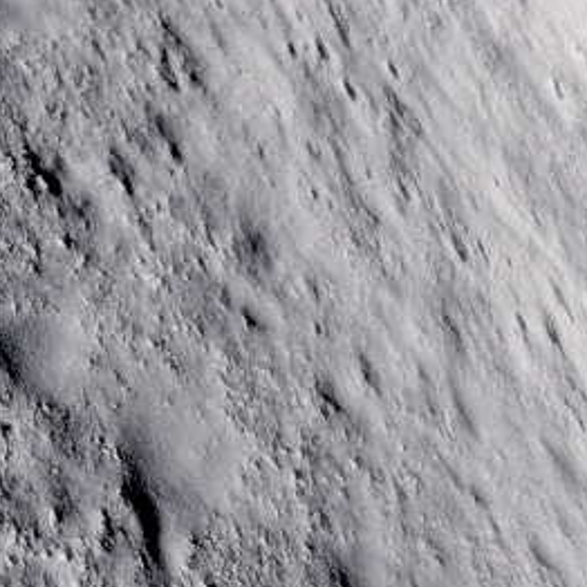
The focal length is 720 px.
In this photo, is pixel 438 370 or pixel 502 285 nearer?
pixel 438 370

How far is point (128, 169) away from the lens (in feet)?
27.4

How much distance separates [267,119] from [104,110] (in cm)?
323

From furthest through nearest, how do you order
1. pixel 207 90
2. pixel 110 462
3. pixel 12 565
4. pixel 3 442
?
pixel 207 90
pixel 110 462
pixel 3 442
pixel 12 565

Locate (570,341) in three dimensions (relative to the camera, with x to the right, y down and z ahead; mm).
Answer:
(5513, 955, 14089)

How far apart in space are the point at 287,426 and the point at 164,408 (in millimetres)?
1618

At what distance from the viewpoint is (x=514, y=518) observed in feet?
33.0

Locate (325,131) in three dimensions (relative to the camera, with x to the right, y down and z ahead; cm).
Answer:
(57, -278, 1226)

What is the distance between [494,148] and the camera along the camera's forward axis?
1663 centimetres

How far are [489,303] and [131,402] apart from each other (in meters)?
8.07

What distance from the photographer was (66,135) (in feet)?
26.0

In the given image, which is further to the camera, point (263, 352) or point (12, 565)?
point (263, 352)

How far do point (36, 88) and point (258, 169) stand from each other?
3.30 metres

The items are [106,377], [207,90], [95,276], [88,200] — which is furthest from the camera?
[207,90]

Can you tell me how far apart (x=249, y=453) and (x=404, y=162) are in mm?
7944

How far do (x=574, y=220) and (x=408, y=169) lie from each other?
18.8 feet

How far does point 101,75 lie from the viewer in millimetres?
8909

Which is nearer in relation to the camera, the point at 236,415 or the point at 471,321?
the point at 236,415

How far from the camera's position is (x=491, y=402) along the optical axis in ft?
36.9

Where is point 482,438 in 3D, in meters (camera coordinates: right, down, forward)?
(2.83, 2.15, 10.59)

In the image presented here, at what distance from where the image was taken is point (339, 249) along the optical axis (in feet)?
35.0

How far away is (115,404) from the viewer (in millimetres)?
6587

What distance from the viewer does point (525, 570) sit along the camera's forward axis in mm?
9631
